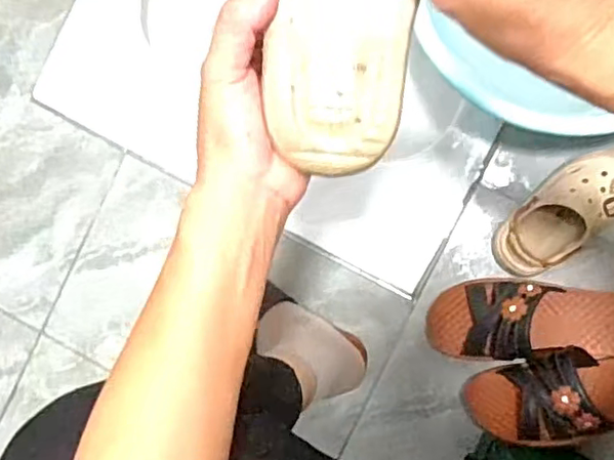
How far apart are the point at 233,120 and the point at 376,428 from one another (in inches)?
20.76

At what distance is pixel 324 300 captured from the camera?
29.49 inches

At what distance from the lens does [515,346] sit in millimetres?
657

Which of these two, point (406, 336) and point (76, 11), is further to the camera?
point (76, 11)

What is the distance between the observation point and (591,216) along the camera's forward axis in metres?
0.64

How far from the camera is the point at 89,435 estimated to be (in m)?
0.30

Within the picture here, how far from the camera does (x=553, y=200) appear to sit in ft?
2.14

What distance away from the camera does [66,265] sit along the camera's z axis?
0.81m

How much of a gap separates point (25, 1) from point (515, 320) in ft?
2.35

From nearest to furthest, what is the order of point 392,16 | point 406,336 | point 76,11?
point 392,16 → point 406,336 → point 76,11

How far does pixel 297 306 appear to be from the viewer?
71.4cm

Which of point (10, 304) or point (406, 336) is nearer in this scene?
point (406, 336)

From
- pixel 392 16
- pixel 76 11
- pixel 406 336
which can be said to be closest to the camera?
pixel 392 16

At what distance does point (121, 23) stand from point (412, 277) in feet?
1.58

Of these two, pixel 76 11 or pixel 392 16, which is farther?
pixel 76 11

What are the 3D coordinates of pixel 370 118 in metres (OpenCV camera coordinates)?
(0.032, -0.056, 0.316)

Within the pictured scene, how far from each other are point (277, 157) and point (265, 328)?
15.68 inches

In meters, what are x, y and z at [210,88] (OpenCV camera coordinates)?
(-0.047, -0.070, 0.312)

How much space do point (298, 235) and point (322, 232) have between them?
2.8cm

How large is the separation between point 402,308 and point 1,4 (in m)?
0.64

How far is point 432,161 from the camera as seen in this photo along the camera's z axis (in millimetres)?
742

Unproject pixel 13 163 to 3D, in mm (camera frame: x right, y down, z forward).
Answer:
(-376, -86, 826)

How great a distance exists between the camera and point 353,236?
2.458 feet
